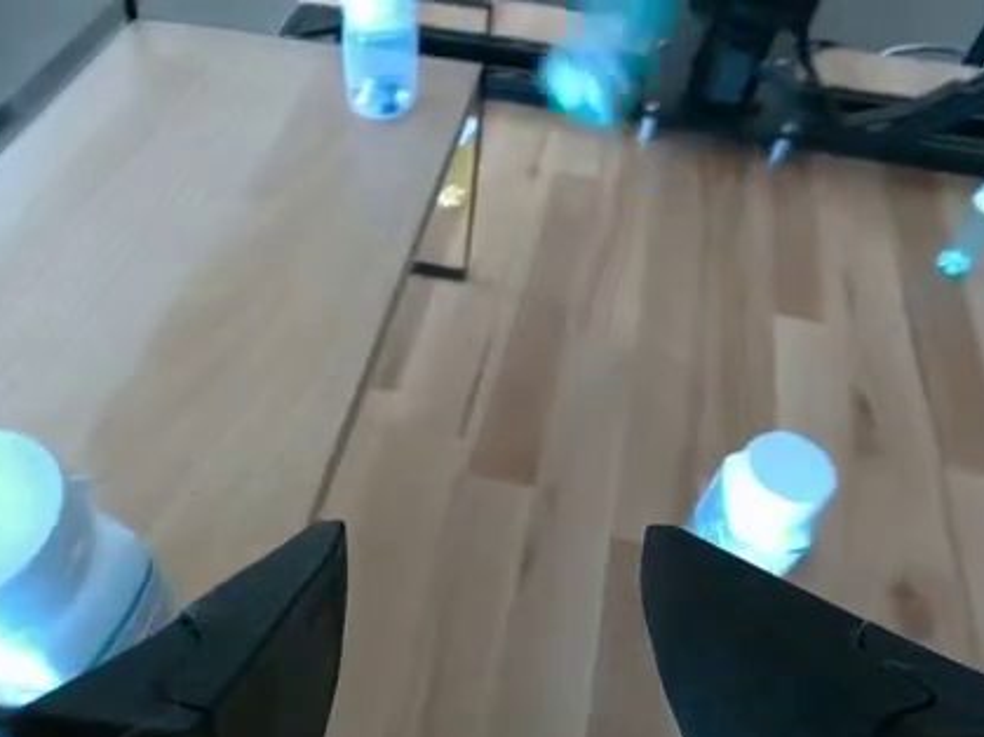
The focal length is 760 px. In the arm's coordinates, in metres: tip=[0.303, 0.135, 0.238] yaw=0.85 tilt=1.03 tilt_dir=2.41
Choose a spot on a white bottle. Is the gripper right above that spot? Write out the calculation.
White bottle: pixel (771, 491)
Spot straight below the gripper: below the picture
Error right in the picture: about 0.132 m
Error up in the picture: about 0.127 m
Picture right, in the arm's axes = (cos(yaw), sin(yaw)) = (cos(0.85), sin(0.85)) = (0.660, 0.751)
Picture up, in the arm's axes = (-sin(yaw), cos(yaw)) = (-0.751, 0.660)
Move = error right * picture right + error up * picture up = 0.132 * (0.660, 0.751) + 0.127 * (-0.751, 0.660) = (-0.008, 0.183) m
New position = tip + move = (0.303, 0.135) + (-0.008, 0.183) = (0.295, 0.318) m
Length of the move = sqrt((-0.008)^2 + 0.183^2) = 0.183 m
Lined up (within 0.02 m)? 0.183 >= 0.02, so no
